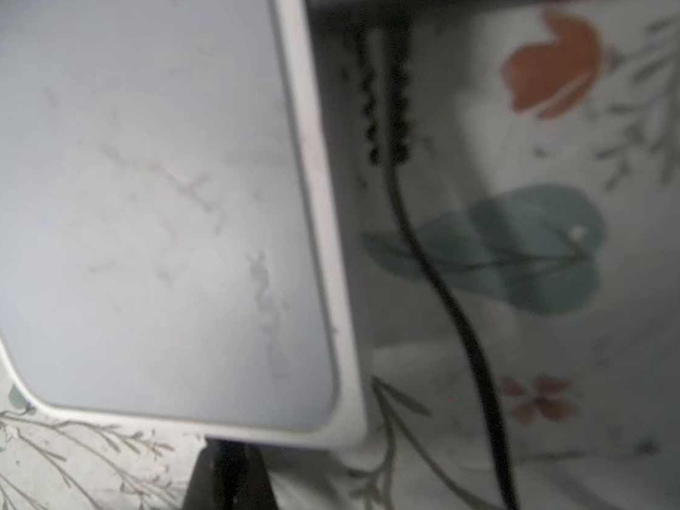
I'd like the distance from the camera to the spot at pixel 592,344. Use centimeters.
The depth is 7.6 cm.
Estimate how far from the lens the spot at pixel 395,482 is. Use centimeters.
I'd say 9.3 cm.
Let me know the depth of the spot at pixel 410,150. Use centimeters.
6.8 cm, roughly.
Along the viewing direction, how far away is the spot at pixel 333,454? Use centimeters.
It's roughly 9.4 cm from the lens.
Report the depth value at the spot at pixel 459,199. Use centimeters.
Maybe 7.0 cm.
